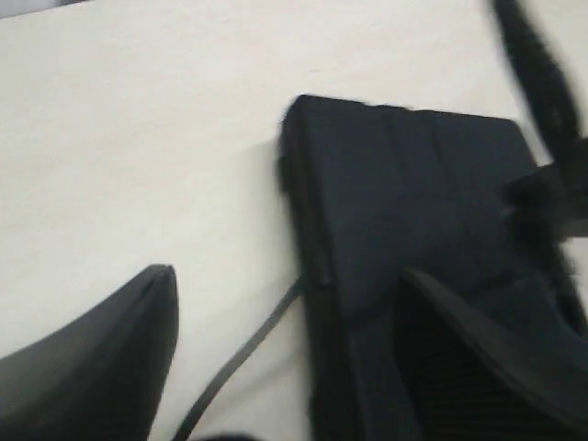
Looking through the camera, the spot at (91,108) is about 344mm away.
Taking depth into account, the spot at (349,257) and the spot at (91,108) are 226mm apart.
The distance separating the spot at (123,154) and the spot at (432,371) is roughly 290mm.
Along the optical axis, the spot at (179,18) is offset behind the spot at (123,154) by 85mm.
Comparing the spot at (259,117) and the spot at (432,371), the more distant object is the spot at (259,117).
